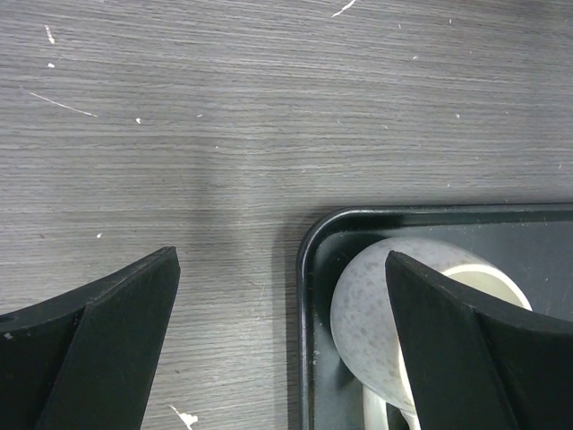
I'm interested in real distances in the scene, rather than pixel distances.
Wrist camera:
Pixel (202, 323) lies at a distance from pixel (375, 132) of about 17.3 centimetres.
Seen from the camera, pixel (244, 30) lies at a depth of 22.5 centimetres.
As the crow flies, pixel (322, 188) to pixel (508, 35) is 19.6 centimetres.
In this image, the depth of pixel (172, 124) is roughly 21.5 centimetres.
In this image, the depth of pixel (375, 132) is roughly 24.6 centimetres.
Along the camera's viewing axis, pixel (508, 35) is 27.1 centimetres out.
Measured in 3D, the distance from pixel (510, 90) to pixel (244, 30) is 20.9 centimetres.
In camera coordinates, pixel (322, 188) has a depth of 23.8 centimetres.
